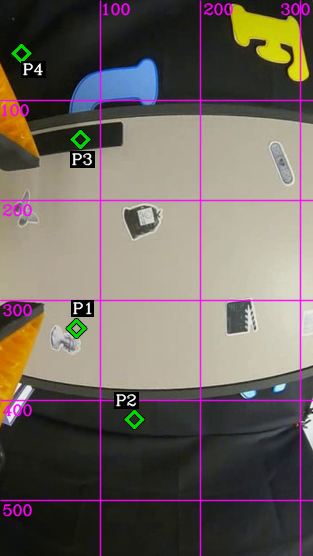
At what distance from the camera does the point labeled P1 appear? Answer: around 13.9 inches
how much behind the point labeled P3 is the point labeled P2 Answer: around 28.1 inches
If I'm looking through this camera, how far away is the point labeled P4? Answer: around 23.9 inches
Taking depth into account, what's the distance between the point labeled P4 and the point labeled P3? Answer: around 28.5 inches
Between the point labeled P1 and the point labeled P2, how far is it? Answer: around 32.3 inches
